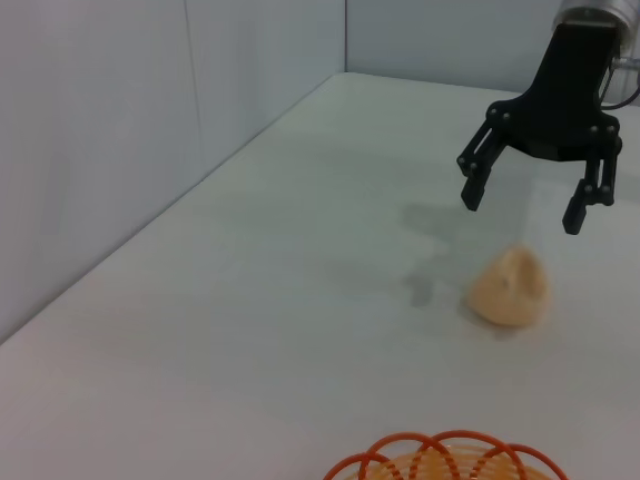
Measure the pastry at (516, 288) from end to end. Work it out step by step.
Actual size: about 5.8 cm
Edges: (486, 321), (540, 262)
Size in the image = sqrt((540 - 486)^2 + (321 - 262)^2) = 80 px
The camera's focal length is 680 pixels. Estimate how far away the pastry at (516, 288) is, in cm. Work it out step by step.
Depth = focal length * actual size / size in the image = 680 * 5.8 / 80 = 49.3 cm
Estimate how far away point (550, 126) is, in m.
0.455
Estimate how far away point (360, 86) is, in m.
0.943
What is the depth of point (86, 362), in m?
0.466
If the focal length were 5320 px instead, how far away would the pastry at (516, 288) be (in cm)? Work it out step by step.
Depth = focal length * actual size / size in the image = 5320 * 5.8 / 80 = 385.7 cm
